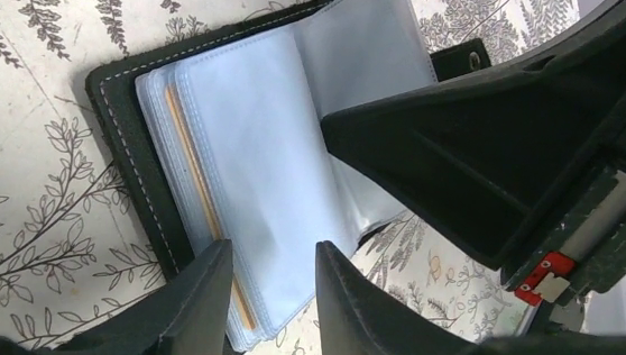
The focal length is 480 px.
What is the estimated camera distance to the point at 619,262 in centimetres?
13.8

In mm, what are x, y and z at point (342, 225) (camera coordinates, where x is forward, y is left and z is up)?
(192, -11, -19)

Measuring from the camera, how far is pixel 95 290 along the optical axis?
5.10 inches

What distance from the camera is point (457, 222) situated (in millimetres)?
169

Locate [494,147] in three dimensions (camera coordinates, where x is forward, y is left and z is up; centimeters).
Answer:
(15.8, -5.7, 0.9)

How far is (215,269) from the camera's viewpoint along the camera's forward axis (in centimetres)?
11.8

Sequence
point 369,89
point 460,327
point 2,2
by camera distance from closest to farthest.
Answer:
point 2,2, point 369,89, point 460,327

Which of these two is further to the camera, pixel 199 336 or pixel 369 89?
pixel 369 89

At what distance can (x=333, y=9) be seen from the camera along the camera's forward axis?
0.630 ft

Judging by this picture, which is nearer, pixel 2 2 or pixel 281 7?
pixel 2 2

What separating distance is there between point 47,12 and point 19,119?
0.029 m

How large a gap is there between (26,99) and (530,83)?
13.8 centimetres

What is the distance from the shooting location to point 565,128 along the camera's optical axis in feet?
0.478

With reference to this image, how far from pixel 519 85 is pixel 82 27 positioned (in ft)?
0.415

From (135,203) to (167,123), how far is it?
0.025 meters

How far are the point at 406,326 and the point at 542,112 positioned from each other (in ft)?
0.311

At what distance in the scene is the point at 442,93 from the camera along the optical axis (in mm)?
160

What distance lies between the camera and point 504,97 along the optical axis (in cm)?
15.3

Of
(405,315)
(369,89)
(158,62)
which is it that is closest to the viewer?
(405,315)

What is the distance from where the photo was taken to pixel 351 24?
19.7cm

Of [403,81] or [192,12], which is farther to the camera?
[403,81]

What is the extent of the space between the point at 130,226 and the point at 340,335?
2.90 inches

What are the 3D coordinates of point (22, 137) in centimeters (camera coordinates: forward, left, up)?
(11.5, 7.2, 1.0)
